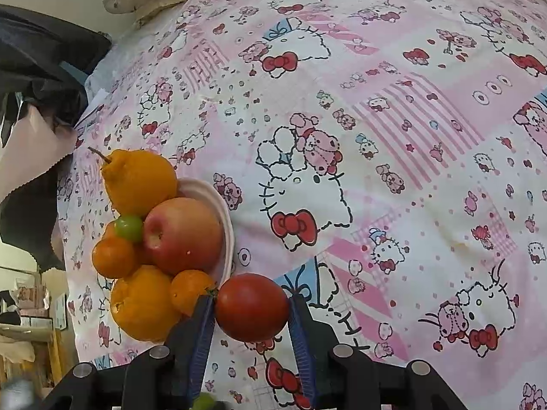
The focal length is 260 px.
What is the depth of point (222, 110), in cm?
33.0
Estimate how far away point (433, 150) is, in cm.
17.0
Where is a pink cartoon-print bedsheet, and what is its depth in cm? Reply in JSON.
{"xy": [390, 121], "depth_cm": 19.5}
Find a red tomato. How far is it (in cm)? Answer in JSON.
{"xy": [252, 307], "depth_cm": 10.9}
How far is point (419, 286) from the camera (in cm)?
16.2
